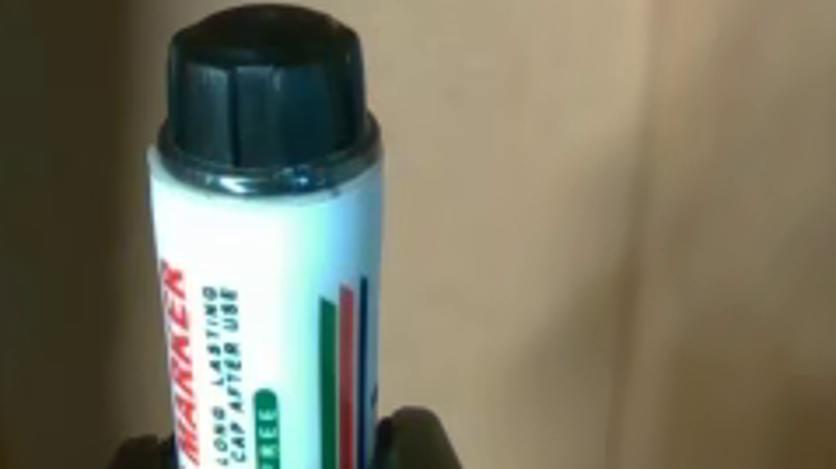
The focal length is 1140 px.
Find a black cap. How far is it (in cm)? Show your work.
Pixel: (264, 68)
Endpoints: (169, 89), (362, 89)
Size in pixels = 362 - 169 = 193 px
True size: about 1.2 cm
Depth = focal length * true size / size in pixels = 1140 * 1.2 / 193 = 7.1 cm
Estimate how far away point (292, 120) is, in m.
0.07
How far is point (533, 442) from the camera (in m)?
0.21
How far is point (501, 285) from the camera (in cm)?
20.5
